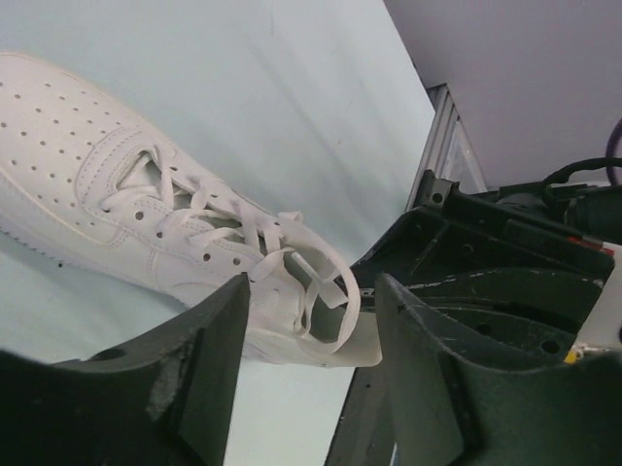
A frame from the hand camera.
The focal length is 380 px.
- Please tell me the depth of the spot at pixel (418, 135) as seen from the camera. Reply in plain English.
- Approximately 61.5 cm.
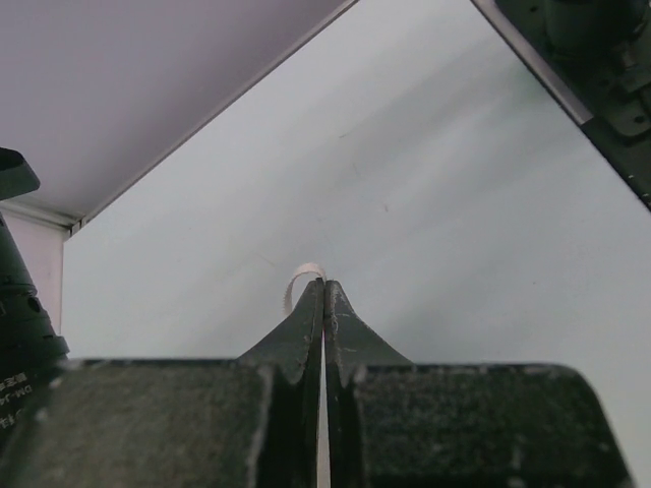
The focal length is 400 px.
- Please tell me the depth of the spot at pixel (327, 277) as seen from the camera. Reply in plain English.
- Approximately 38.1 cm.
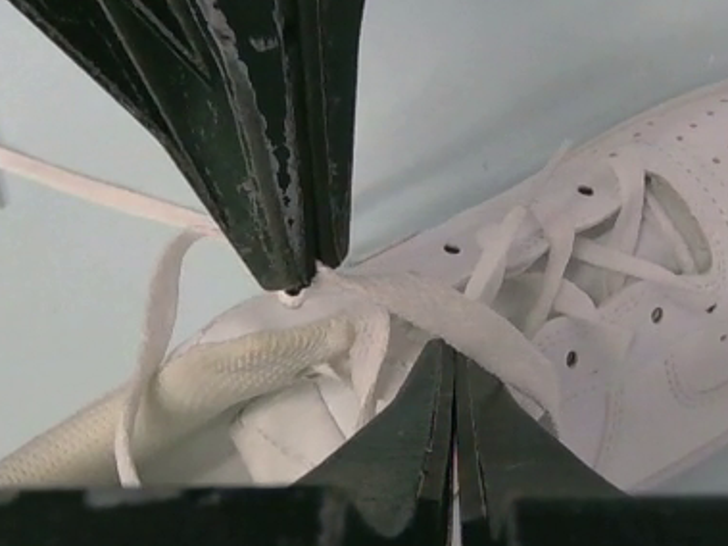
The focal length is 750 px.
- Please tell me the depth of the spot at pixel (421, 183) as seen from the camera. Reply in plain English.
- Approximately 26.9 cm.
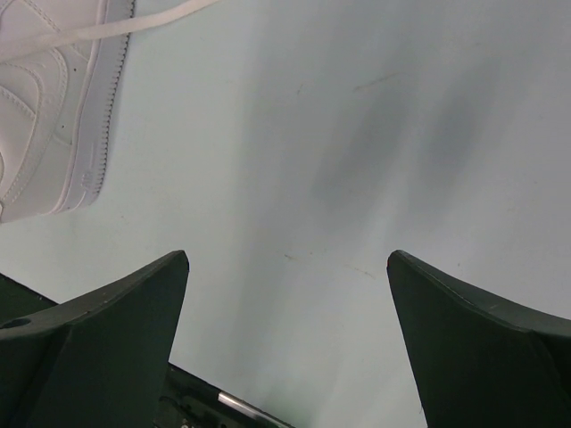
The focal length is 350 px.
- Please tell me the depth of the spot at pixel (39, 387) as seen from the camera. Reply in plain English.
- Approximately 6.3 cm.
